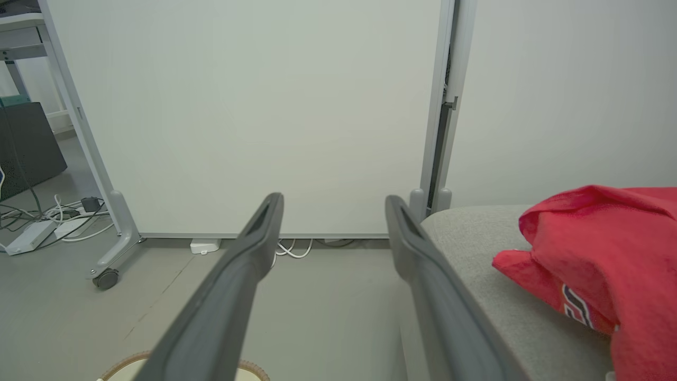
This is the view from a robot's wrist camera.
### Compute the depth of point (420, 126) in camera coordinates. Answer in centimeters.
67.2cm

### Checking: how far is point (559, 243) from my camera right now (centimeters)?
21.9cm

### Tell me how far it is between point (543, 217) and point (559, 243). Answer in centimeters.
4.9cm

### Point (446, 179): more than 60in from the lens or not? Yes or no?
no

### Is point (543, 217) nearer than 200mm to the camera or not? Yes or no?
no

